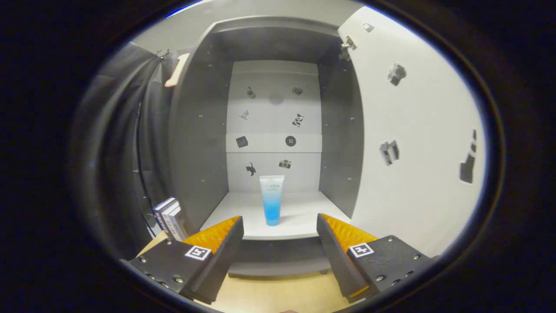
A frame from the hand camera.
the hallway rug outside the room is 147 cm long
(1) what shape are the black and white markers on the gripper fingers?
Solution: square
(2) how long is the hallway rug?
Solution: 147 cm
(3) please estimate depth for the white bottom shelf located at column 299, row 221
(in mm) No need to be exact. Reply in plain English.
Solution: That's 301 mm.
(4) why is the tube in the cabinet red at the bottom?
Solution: it's actually blue at the bottom
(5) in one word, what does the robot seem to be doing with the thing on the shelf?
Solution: grasping
